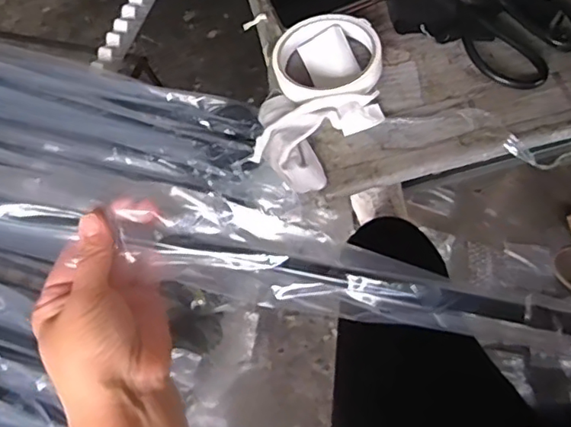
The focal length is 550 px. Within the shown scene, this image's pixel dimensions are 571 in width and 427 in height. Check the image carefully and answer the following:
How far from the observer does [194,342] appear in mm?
616

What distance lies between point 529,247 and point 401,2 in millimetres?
778

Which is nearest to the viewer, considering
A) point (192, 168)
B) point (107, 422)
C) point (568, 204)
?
point (107, 422)

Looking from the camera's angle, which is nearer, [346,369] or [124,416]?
[124,416]

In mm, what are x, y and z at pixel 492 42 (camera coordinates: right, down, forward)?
(174, -143, 430)

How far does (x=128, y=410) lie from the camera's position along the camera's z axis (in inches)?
12.89

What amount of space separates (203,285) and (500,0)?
326 millimetres

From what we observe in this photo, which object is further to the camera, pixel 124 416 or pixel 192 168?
pixel 192 168

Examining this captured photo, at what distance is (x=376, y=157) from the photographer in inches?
16.23

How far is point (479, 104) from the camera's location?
41.6cm

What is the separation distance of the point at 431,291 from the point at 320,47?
0.221m

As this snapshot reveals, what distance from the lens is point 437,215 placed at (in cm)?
115.5

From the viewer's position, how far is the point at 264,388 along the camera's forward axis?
107.9 centimetres

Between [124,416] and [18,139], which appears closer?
[124,416]

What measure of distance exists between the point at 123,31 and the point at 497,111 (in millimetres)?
629

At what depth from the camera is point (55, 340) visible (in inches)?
13.22

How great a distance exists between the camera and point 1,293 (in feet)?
2.058

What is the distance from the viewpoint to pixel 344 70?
1.418 feet

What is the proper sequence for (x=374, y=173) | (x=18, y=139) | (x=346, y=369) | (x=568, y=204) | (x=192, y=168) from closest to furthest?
1. (x=374, y=173)
2. (x=346, y=369)
3. (x=192, y=168)
4. (x=18, y=139)
5. (x=568, y=204)

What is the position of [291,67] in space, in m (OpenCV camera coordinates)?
(0.006, -0.125, 0.455)

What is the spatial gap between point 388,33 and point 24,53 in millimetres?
611

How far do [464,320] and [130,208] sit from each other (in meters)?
0.214

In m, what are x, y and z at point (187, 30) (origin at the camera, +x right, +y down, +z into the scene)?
(-0.258, -0.492, 1.443)
